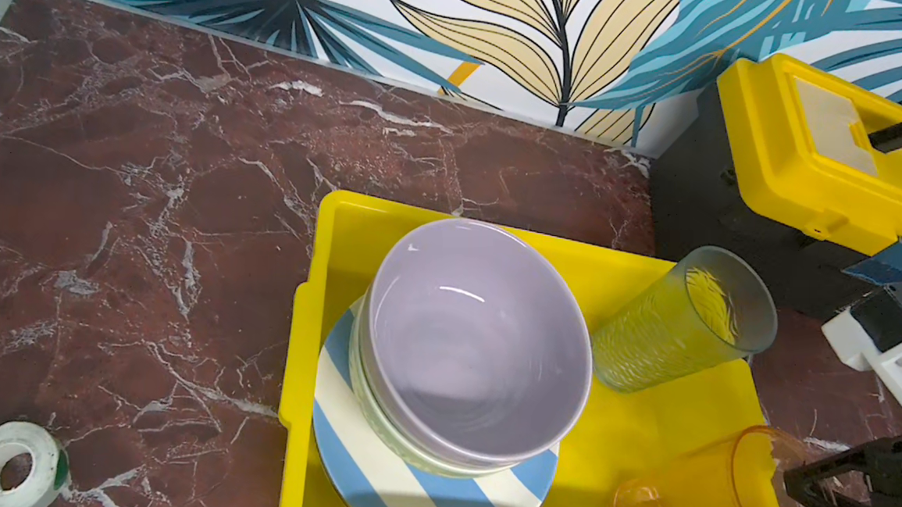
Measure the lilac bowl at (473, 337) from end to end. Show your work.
True size ≈ 15.1 cm
Edge pixels: (412, 231), (532, 456)
Size in the image = √((532 − 412)² + (456 − 231)²) = 255 px
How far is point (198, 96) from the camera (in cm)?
52.7
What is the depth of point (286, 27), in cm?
58.9
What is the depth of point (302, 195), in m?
0.51
